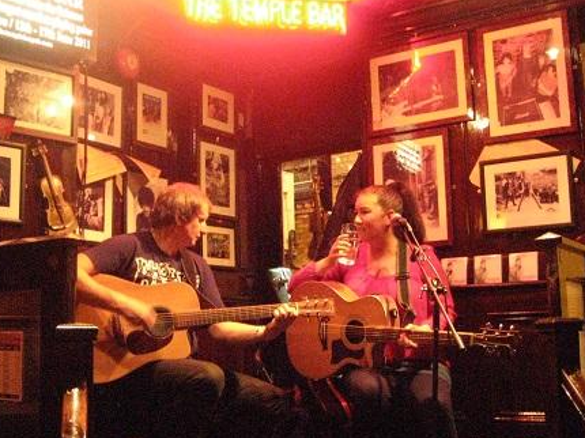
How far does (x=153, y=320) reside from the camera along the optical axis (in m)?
3.83

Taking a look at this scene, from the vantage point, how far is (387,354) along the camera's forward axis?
4074 millimetres

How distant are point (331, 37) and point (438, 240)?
1.94 meters

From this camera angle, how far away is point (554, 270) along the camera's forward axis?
166 inches

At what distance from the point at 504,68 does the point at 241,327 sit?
9.63 feet

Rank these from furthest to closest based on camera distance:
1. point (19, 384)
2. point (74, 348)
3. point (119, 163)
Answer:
1. point (119, 163)
2. point (19, 384)
3. point (74, 348)

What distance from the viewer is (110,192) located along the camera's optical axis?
534 centimetres

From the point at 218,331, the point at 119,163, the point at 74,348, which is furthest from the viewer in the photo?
the point at 119,163

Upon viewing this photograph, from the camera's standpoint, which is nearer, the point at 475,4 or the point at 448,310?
the point at 448,310

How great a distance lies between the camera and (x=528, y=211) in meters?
5.48

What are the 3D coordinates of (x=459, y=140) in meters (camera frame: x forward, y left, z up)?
(5.83, -1.28, 0.60)

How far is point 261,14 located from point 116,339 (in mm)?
3055

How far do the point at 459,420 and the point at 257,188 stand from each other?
269 cm

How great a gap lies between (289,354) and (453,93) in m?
2.61

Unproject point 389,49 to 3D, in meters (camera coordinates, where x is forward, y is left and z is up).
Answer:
(6.19, -0.80, 1.39)

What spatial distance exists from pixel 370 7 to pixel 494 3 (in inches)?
37.6

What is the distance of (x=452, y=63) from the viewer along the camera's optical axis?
590 centimetres

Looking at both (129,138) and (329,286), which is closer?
(329,286)

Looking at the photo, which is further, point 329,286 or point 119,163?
point 119,163

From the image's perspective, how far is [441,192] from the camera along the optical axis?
19.2 ft

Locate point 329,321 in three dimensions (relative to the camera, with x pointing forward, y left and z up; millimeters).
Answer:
(4246, -209, -575)

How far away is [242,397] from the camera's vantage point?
408 centimetres

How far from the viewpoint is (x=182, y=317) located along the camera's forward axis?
397 cm
